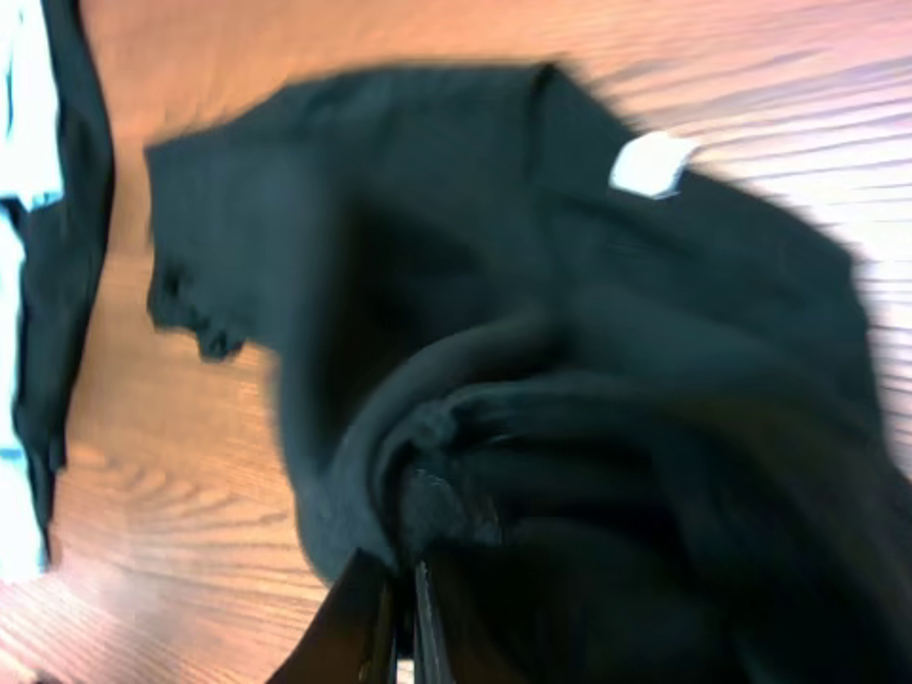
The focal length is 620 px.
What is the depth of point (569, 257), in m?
0.327
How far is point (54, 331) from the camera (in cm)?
52.9
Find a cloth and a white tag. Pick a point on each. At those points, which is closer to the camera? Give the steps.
Cloth: pixel (709, 472), depth ≈ 24.3 cm
White tag: pixel (656, 154), depth ≈ 30.8 cm
Compare the depths: 24.3 < 30.8
Closer: cloth
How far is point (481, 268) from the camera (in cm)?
34.9
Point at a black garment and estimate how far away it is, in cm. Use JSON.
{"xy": [63, 228], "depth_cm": 51.8}
